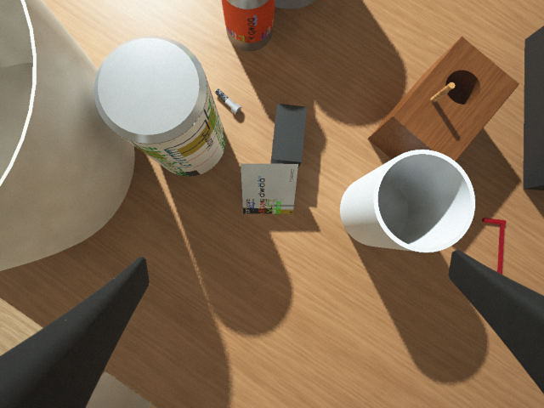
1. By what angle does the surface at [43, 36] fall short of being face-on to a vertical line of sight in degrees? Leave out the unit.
90
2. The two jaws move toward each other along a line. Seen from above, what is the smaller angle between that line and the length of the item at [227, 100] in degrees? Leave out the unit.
44
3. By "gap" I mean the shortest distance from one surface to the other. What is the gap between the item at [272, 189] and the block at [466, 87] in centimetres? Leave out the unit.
8
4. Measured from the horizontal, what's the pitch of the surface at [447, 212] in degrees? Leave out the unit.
90
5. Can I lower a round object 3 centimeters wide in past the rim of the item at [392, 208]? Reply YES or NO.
YES.
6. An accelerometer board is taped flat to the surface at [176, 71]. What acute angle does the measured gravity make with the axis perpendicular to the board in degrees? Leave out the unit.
0
